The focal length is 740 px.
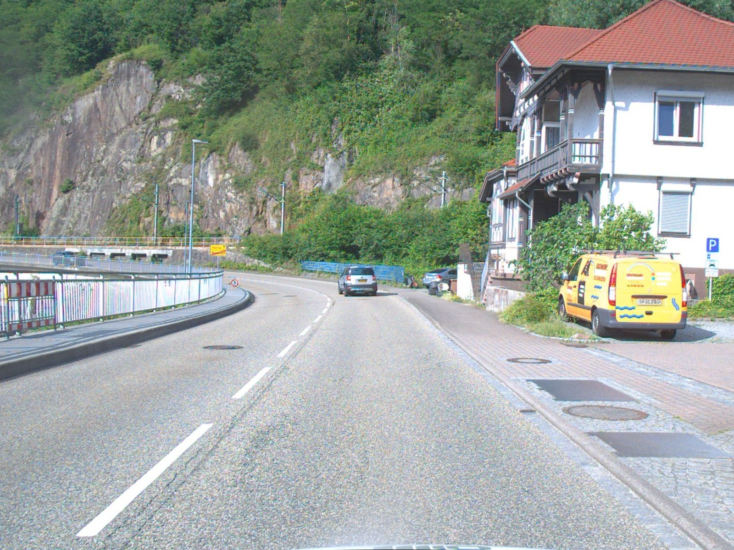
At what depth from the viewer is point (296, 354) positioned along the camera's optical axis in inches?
557

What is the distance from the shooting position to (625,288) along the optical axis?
53.5 ft

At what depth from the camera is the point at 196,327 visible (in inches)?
832

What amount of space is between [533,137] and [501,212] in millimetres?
3969

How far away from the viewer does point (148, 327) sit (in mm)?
17907

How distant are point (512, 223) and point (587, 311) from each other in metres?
12.3

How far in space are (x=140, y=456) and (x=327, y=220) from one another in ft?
206

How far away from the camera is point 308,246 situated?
69131 millimetres

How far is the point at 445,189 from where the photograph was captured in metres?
76.3

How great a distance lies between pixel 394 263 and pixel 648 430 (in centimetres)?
5347

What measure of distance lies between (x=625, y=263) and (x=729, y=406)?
819cm

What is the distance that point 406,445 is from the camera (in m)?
6.82

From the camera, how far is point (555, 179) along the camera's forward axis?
2583 cm

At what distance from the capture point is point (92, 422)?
25.4ft

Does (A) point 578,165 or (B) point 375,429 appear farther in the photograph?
(A) point 578,165

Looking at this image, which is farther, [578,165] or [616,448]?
[578,165]

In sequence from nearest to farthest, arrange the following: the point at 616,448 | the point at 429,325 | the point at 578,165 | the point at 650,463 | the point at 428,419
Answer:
the point at 650,463 → the point at 616,448 → the point at 428,419 → the point at 429,325 → the point at 578,165

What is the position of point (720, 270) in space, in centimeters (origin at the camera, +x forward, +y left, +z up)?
(2369, -1147, 15)

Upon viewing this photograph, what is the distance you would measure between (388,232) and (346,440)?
5596 centimetres

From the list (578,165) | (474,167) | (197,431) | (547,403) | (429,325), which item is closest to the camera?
(197,431)

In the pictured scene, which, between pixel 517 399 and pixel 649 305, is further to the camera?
pixel 649 305

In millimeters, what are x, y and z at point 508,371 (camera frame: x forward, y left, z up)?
(11705, -2249, -1456)

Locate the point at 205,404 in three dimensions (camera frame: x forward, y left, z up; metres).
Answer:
(8.90, 1.92, -1.47)
